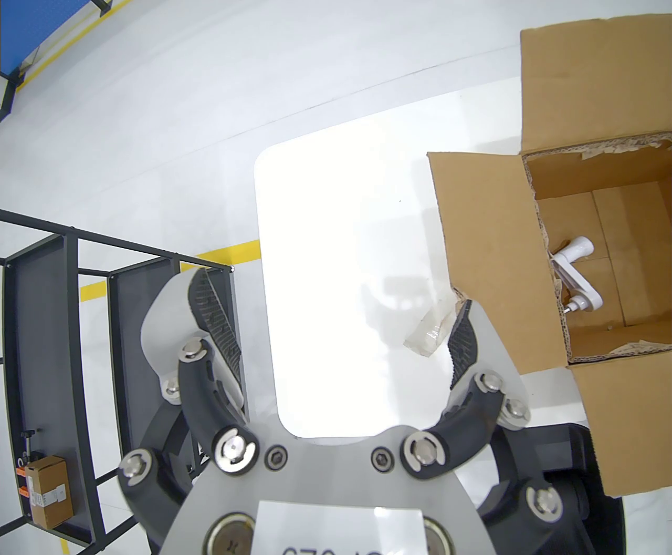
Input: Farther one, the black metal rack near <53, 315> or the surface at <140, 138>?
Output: The surface at <140, 138>.
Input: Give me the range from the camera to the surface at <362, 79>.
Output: ~1191 millimetres.
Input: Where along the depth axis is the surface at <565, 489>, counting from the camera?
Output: ~613 millimetres.
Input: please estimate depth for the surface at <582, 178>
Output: ~333 millimetres.
